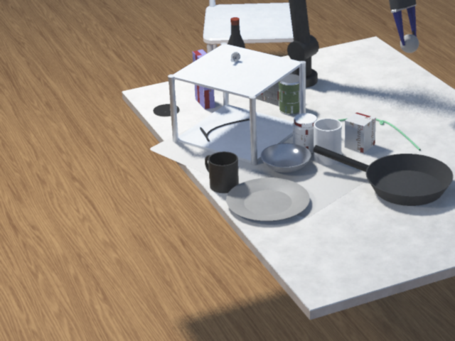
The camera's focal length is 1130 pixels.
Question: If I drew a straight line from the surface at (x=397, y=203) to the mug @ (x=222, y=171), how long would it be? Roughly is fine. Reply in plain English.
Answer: The segment joining the surface at (x=397, y=203) and the mug @ (x=222, y=171) has a length of 0.5 meters.

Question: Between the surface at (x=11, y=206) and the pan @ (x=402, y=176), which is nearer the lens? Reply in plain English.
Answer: The nearer to the camera, of the pan @ (x=402, y=176) and the surface at (x=11, y=206), is the pan @ (x=402, y=176).

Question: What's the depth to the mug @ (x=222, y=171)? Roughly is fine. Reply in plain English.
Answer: The camera depth at the mug @ (x=222, y=171) is 3.1 meters.

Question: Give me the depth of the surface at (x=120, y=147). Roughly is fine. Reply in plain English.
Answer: The camera is separated from the surface at (x=120, y=147) by 5.2 meters.

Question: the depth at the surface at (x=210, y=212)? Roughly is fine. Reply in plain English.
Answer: The camera is separated from the surface at (x=210, y=212) by 4.6 meters.

